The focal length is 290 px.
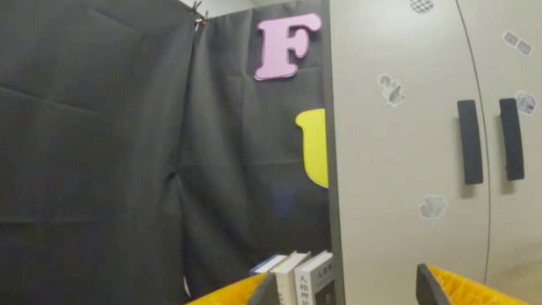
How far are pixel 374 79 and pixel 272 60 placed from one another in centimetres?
89.6

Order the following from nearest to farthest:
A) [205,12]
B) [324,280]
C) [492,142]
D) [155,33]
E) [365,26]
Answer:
1. [492,142]
2. [365,26]
3. [324,280]
4. [155,33]
5. [205,12]

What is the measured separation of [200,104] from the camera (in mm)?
1280

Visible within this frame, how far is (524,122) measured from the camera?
0.32 meters

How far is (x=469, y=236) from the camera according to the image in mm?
379

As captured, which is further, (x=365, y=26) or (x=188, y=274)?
(x=188, y=274)

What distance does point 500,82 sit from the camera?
352mm

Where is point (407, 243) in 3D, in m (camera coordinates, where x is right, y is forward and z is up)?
(0.231, 0.433, -0.189)

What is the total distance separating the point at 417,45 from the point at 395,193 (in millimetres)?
319

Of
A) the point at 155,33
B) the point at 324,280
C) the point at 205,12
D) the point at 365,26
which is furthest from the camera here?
the point at 205,12

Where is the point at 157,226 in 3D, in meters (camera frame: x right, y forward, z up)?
(-0.487, 1.077, -0.344)

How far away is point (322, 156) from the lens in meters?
1.11

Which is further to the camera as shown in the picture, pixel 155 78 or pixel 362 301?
pixel 155 78

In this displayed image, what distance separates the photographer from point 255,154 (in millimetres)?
1223

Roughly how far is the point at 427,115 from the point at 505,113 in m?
0.14

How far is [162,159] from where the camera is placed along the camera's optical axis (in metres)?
1.18

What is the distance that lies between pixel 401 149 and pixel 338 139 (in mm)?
117

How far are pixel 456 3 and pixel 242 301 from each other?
0.62 m

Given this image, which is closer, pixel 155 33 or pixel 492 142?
pixel 492 142

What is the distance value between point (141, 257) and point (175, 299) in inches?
11.21

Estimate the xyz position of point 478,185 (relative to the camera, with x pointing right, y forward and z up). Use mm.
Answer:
(342, 377, -72)

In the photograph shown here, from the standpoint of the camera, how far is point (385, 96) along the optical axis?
1.519 feet

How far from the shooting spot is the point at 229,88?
1.28m
